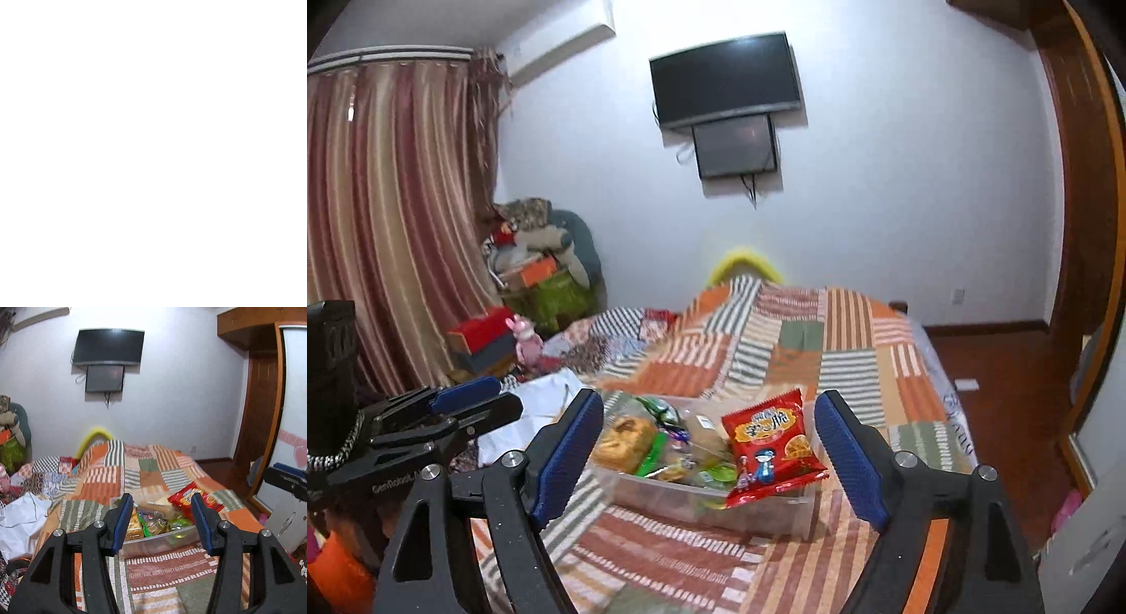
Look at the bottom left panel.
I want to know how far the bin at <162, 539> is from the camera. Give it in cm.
27.0 cm

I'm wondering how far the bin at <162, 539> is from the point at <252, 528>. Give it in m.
0.306 m

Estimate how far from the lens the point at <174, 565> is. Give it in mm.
255 mm

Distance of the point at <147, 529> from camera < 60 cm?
Yep

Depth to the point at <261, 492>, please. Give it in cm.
118.3 cm

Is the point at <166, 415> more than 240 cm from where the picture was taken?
Nope

